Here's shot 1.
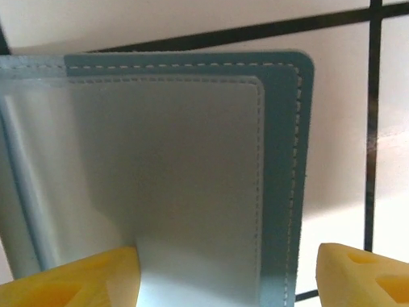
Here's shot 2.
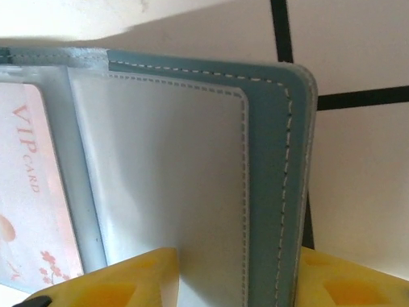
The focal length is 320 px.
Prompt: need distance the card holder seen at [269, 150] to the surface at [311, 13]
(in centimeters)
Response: 3.4 cm

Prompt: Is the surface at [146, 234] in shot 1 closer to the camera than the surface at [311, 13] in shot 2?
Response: no

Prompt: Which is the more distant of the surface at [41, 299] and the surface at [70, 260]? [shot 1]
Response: the surface at [70, 260]

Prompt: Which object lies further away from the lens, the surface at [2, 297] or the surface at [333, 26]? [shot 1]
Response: the surface at [333, 26]

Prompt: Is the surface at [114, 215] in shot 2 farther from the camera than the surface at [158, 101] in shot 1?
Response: yes

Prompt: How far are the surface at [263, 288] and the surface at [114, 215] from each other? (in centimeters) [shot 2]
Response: 5.3 cm

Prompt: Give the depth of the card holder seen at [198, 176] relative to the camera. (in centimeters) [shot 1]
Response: 8.9 cm

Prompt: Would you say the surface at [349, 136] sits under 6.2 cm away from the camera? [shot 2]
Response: no

